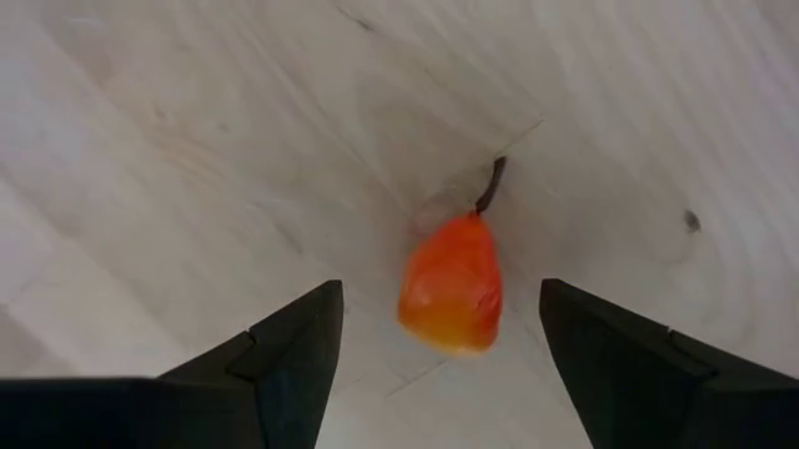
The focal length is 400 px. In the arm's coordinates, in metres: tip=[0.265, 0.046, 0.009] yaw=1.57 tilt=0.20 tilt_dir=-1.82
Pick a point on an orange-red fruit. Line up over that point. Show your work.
Orange-red fruit: at (451, 299)
Going straight down, the gripper lands at: (440, 294)
Error right in the image ≈ 0.003 m
Error up in the image ≈ 0.005 m
Image right, in the arm's axes = (cos(yaw), sin(yaw)) = (cos(1.57), sin(1.57)) = (0.001, 1.000)
Image up, in the arm's axes = (-sin(yaw), cos(yaw)) = (-1.000, 0.001)
Move = error right × image right + error up × image up = 0.003 × (0.001, 1.000) + 0.005 × (-1.000, 0.001) = (-0.005, 0.003) m
New position = tip + move = (0.265, 0.046) + (-0.005, 0.003) = (0.260, 0.049) m
Distance to move = √((-0.005)² + 0.003²) = 0.006 m
Lined up before moving (within 0.02 m)? 0.006 < 0.02, so yes
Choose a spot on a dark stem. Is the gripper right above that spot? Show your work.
Dark stem: at (483, 201)
Going straight down, the gripper lands at: (440, 294)
Error right in the image ≈ 0.010 m
Error up in the image ≈ 0.024 m
Image right, in the arm's axes = (cos(yaw), sin(yaw)) = (cos(1.57), sin(1.57)) = (0.001, 1.000)
Image up, in the arm's axes = (-sin(yaw), cos(yaw)) = (-1.000, 0.001)
Move = error right × image right + error up × image up = 0.010 × (0.001, 1.000) + 0.024 × (-1.000, 0.001) = (-0.024, 0.010) m
New position = tip + move = (0.265, 0.046) + (-0.024, 0.010) = (0.241, 0.056) m
Distance to move = √((-0.024)² + 0.010²) = 0.026 m
Lined up (within 0.02 m)? 0.026 ≥ 0.02, so no
